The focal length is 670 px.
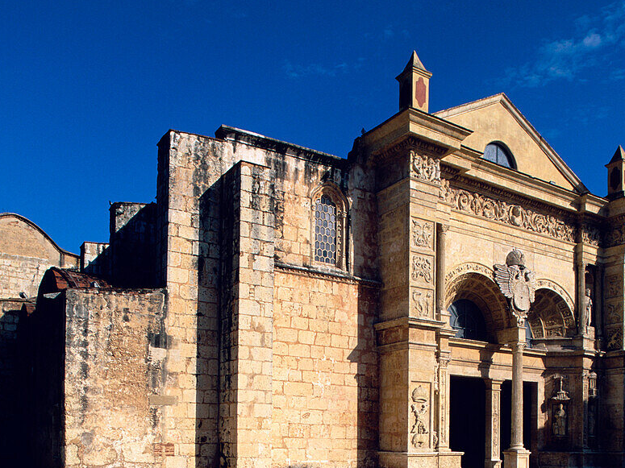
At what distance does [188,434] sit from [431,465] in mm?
5512

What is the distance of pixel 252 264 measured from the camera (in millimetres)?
14221

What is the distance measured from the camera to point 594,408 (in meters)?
20.0

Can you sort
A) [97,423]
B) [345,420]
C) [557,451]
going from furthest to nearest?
[557,451]
[345,420]
[97,423]

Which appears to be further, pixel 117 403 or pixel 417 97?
pixel 417 97

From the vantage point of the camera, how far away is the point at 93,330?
13188mm

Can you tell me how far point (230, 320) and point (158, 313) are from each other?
148cm

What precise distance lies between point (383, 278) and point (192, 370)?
17.4ft

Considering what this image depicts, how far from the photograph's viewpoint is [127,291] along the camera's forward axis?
45.0 feet

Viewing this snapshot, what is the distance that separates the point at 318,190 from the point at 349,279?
2308mm

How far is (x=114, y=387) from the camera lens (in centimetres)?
1323

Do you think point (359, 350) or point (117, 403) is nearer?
point (117, 403)

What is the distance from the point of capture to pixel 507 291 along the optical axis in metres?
18.3

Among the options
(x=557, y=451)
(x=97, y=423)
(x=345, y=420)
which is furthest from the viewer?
(x=557, y=451)

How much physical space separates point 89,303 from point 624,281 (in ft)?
51.7

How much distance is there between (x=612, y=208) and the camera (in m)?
21.2

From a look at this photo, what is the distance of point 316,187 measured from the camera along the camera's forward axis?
1640 centimetres

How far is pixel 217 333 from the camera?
1460cm

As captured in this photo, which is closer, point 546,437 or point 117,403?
point 117,403

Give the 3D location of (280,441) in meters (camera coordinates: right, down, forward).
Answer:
(-0.70, 4.51, 14.58)

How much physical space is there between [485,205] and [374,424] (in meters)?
6.93

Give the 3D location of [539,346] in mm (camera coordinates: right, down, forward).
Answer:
(6852, 3412, 20109)

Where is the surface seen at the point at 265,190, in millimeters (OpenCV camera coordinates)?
(-1014, -947, 14668)
